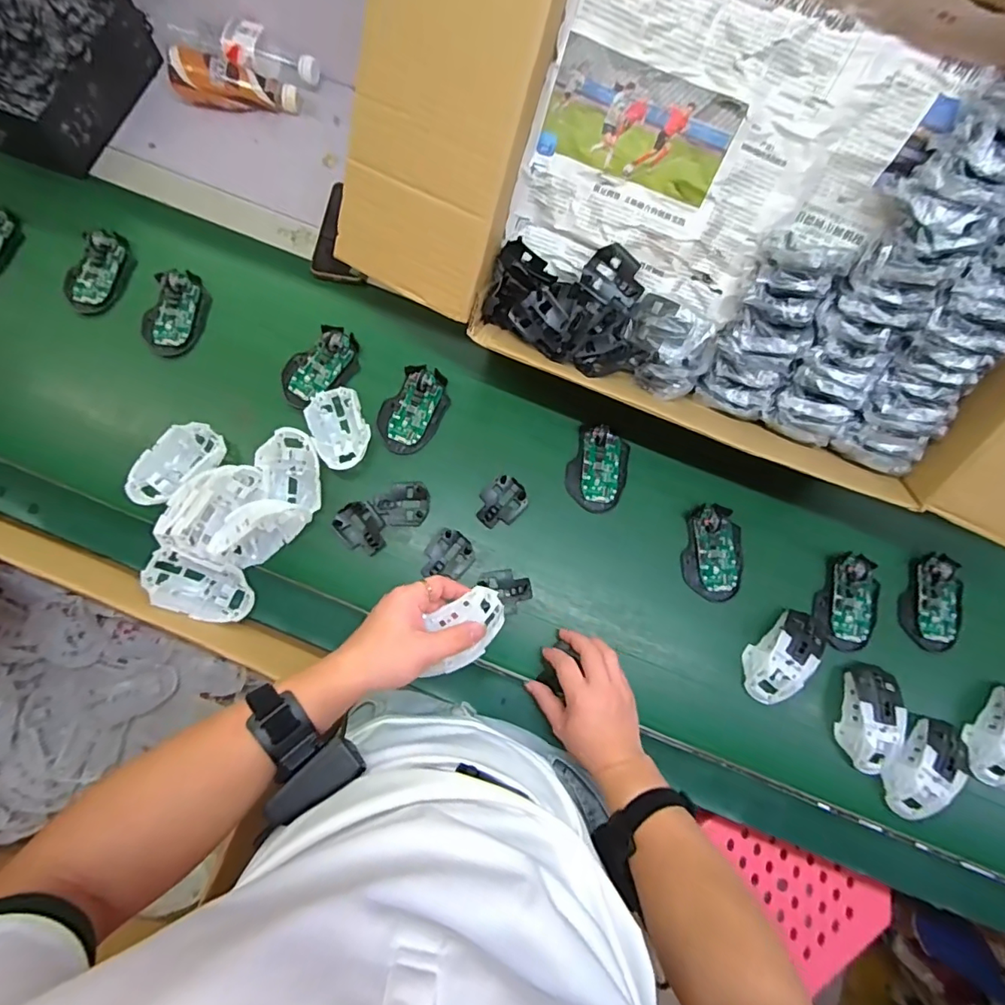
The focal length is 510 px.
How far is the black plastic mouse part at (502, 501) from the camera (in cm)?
63.0
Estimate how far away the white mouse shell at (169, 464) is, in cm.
59.8
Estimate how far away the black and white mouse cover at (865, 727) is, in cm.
57.7
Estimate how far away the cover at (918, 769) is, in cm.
56.5
